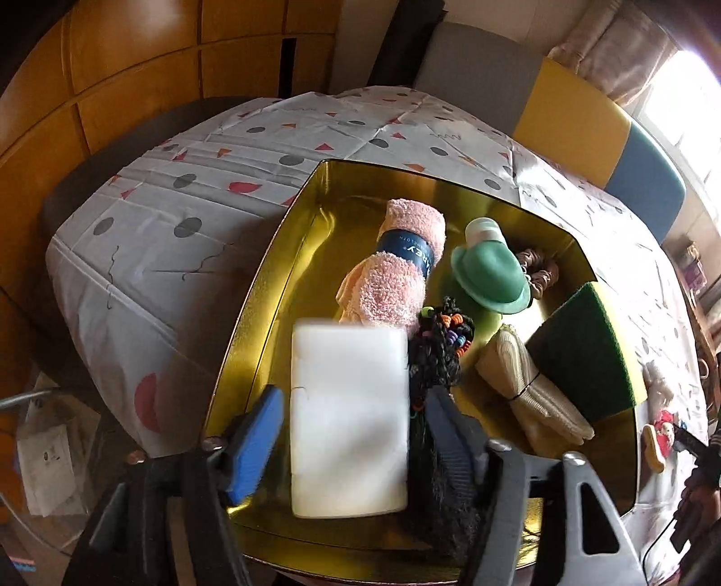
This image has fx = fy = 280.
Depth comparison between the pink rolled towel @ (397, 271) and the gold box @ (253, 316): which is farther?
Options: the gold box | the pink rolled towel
the pink rolled towel
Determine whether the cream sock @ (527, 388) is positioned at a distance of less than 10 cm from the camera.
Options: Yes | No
No
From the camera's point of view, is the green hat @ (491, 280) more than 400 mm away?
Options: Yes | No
No
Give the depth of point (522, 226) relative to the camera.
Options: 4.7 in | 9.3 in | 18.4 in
9.3 in
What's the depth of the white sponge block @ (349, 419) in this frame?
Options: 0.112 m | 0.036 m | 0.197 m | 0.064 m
0.112 m
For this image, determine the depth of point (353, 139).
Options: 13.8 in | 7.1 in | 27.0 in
13.8 in
